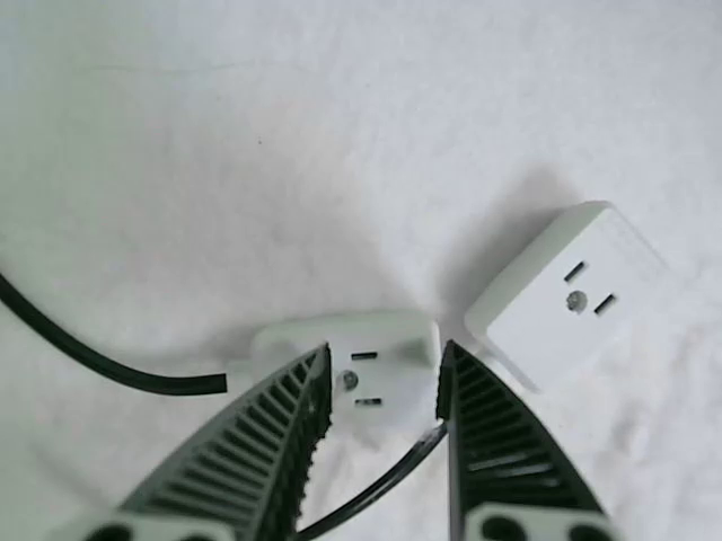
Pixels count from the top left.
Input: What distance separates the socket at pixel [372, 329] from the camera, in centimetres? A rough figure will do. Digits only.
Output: 13
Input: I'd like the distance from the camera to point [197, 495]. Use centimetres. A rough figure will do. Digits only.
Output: 8
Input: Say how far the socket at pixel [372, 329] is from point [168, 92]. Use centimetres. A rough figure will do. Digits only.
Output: 8
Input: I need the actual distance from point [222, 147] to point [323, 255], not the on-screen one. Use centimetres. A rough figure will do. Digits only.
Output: 4
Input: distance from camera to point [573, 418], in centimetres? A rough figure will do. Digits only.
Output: 15
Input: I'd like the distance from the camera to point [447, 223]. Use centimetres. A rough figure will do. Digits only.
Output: 14
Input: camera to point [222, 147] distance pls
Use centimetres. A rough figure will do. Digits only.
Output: 14
